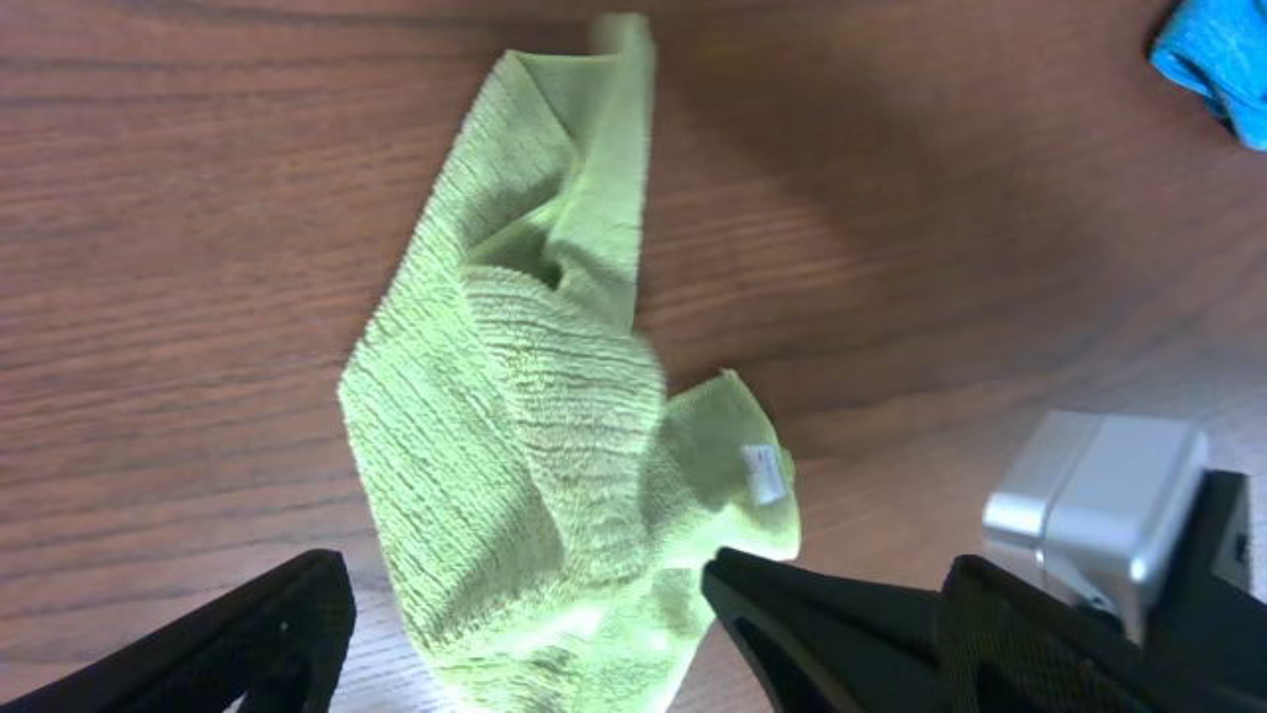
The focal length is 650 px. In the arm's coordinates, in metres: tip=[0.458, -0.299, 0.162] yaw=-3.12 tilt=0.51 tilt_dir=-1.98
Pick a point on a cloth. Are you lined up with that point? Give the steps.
Cloth: pixel (557, 484)
Where the gripper would land: (554, 463)
Gap right in the picture ≈ 0.001 m
Gap up in the picture ≈ -0.007 m
Picture right, in the arm's axes = (cos(yaw), sin(yaw)) = (cos(-3.12), sin(-3.12)) = (-1.000, -0.022)
Picture up, in the arm's axes = (-sin(yaw), cos(yaw)) = (0.022, -1.000)
Move = gap right × picture right + gap up × picture up = 0.001 × (-1.000, -0.022) + (-0.007) × (0.022, -1.000) = (-0.001, 0.007) m
New position = tip + move = (0.458, -0.299) + (-0.001, 0.007) = (0.457, -0.292) m
Length of the move = √((-0.001)² + 0.007²) = 0.007 m
Lined up (within 0.02 m)? 0.007 < 0.02, so yes
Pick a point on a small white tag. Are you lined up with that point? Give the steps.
Small white tag: pixel (767, 486)
Where the gripper would land: (554, 463)
Gap right in the picture ≈ 0.085 m
Gap up in the picture ≈ -0.016 m
Picture right, in the arm's axes = (cos(yaw), sin(yaw)) = (cos(-3.12), sin(-3.12)) = (-1.000, -0.022)
Picture up, in the arm's axes = (-sin(yaw), cos(yaw)) = (0.022, -1.000)
Move = gap right × picture right + gap up × picture up = 0.085 × (-1.000, -0.022) + (-0.016) × (0.022, -1.000) = (-0.085, 0.014) m
New position = tip + move = (0.458, -0.299) + (-0.085, 0.014) = (0.373, -0.285) m
Length of the move = √((-0.085)² + 0.014²) = 0.086 m
Lined up (within 0.02 m)? 0.086 ≥ 0.02, so no
